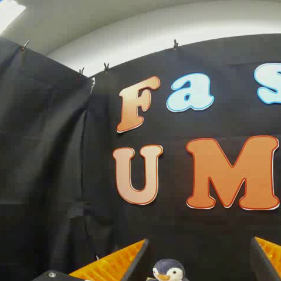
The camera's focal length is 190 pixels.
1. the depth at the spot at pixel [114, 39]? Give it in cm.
162.7 centimeters
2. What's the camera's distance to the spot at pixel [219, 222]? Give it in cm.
62.5 centimeters
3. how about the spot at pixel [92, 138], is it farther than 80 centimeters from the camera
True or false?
true
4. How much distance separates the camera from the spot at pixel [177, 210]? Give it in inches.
29.7 inches
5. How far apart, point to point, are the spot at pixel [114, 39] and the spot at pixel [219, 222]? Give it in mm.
1885 millimeters
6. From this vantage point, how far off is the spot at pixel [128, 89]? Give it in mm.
1180 millimeters
